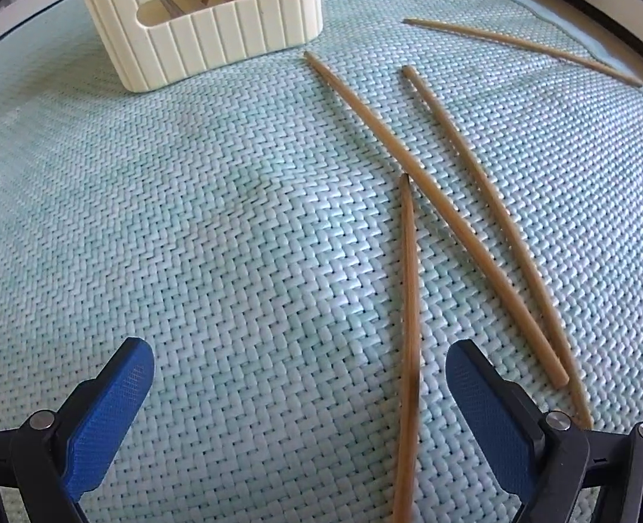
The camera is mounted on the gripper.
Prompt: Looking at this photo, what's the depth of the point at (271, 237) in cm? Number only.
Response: 15.9

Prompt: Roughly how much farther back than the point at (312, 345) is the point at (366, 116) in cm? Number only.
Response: 5.0

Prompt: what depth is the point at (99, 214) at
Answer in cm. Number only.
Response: 17.4

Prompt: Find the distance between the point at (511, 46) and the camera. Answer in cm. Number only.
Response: 23.9

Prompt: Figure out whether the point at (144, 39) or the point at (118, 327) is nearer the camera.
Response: point at (118, 327)

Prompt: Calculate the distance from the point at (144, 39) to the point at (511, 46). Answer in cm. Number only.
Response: 28.3

